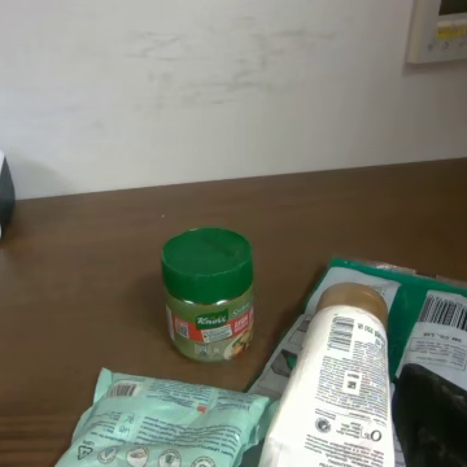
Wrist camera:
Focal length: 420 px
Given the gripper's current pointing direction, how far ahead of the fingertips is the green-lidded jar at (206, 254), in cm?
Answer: 19.1cm
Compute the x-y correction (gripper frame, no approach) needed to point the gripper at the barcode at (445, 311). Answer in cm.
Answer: right by 19.3cm, down by 10.6cm
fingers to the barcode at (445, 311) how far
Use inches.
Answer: 11.1in
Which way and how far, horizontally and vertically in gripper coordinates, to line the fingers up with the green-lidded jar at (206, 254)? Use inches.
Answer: right by 0.8in, down by 2.6in
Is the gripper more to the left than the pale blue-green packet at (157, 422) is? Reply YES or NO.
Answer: NO
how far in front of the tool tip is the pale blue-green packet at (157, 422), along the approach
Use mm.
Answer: 103mm
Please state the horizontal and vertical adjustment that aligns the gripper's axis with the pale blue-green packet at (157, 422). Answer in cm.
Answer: left by 1.1cm, down by 13.0cm
